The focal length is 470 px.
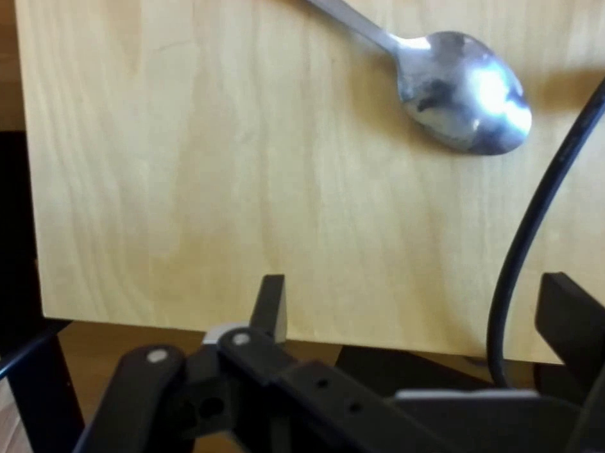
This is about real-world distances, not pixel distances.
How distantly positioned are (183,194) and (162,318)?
0.068 metres

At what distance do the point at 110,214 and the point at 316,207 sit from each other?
0.106 metres

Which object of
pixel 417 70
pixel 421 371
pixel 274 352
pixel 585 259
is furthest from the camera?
pixel 421 371

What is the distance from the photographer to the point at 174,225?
9.45 inches

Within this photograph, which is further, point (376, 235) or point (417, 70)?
point (376, 235)

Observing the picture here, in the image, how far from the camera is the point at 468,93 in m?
0.191

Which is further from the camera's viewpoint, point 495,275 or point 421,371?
point 421,371

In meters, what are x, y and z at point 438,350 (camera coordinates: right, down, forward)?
(0.069, 0.063, 0.235)

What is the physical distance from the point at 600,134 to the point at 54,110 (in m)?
0.255

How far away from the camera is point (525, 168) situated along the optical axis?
0.209 m

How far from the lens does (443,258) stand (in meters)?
0.223

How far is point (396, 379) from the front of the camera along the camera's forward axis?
40.77 inches

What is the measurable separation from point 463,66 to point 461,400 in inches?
5.64

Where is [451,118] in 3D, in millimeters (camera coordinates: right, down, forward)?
(63, -45, 196)

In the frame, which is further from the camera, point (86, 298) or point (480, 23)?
point (86, 298)

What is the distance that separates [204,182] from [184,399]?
13.9 centimetres

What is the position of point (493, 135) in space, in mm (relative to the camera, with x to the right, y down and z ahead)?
(82, -39, 198)

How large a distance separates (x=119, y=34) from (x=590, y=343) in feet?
0.741

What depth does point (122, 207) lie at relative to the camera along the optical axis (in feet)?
0.795

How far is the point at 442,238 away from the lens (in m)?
0.221

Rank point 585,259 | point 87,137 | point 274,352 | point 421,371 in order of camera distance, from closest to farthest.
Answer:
point 274,352 → point 585,259 → point 87,137 → point 421,371

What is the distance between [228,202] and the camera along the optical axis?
9.17 inches

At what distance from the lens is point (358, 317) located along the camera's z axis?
237mm
